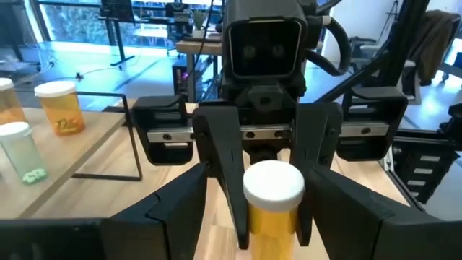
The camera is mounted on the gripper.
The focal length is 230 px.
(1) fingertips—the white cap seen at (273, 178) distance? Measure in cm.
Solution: Distance is 1.5 cm.
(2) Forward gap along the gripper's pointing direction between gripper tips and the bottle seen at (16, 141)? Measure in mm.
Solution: About 108 mm.
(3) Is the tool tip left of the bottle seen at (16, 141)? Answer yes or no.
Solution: no
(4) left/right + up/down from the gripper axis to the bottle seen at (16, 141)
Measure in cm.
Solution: It's 21.8 cm to the left and 2.8 cm down in the gripper's frame.
